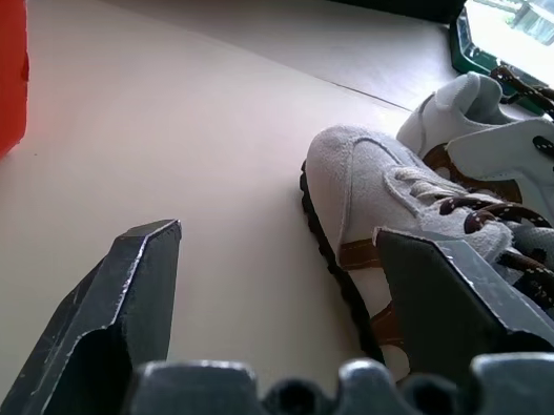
Query: How far from the camera would you say the surface at 357,50 is, in inches? Leave out the unit.
Result: 15.6
Query: Does the surface at 124,356 lie beyond 5 in of the camera?
Result: No.
Query: Let me know whether the surface at 224,266 is farther from the camera than 10 in.
Result: No.
Query: What's the camera's distance to the surface at 291,95, in inches? Leave out the unit.
Result: 11.5
Query: Next, the distance between the surface at 224,266 and the surface at 124,356. Use inches. Leave out the unit.
Result: 4.1
